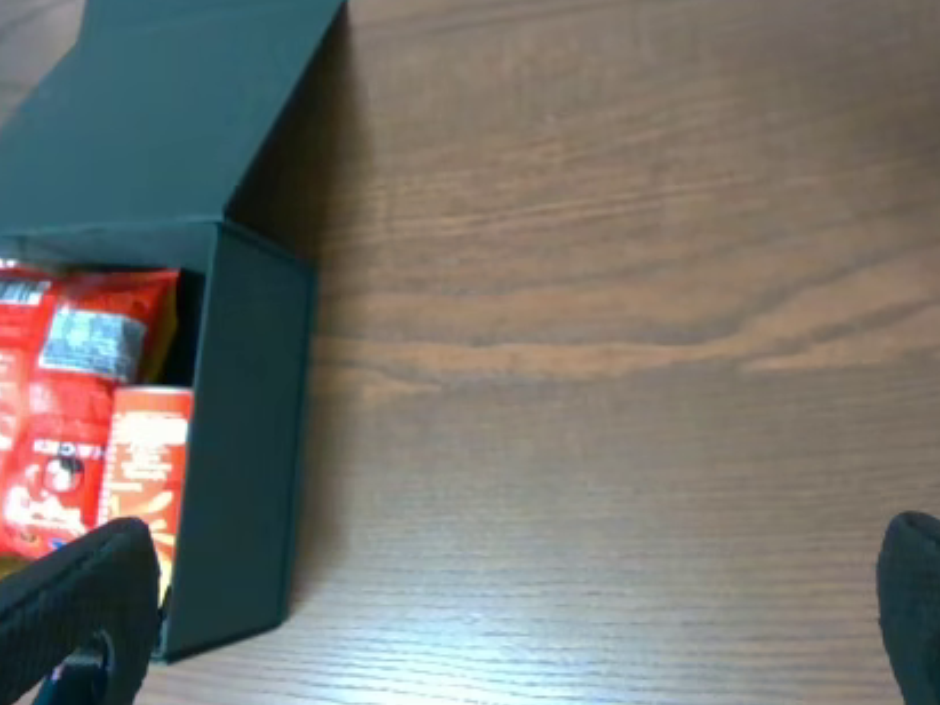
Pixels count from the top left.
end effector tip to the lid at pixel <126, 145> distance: 14 in
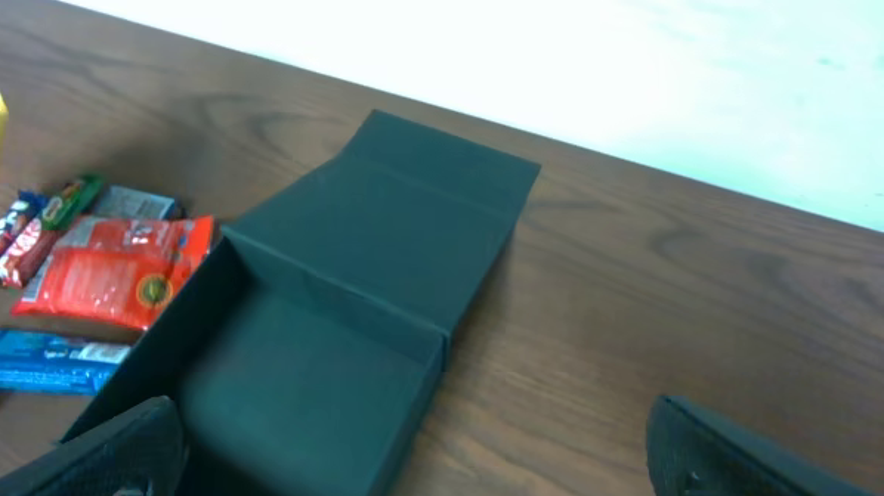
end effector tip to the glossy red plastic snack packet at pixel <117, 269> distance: 16 in
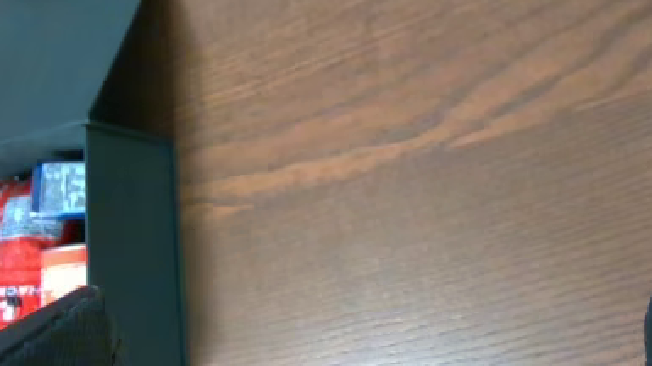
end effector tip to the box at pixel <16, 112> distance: 15 in
